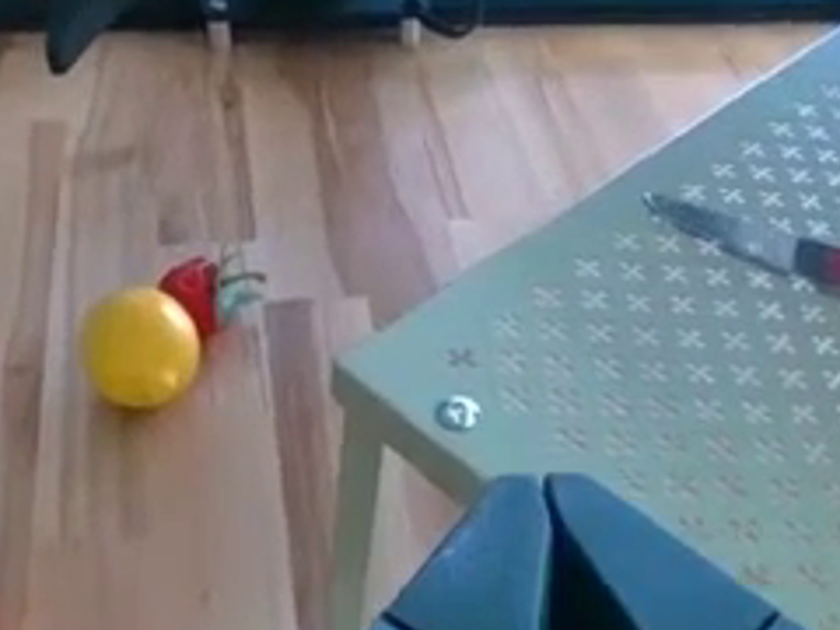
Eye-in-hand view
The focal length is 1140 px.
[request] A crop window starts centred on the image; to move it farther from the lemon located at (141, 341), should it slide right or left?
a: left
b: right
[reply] b
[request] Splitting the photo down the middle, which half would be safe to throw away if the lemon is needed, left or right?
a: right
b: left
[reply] a
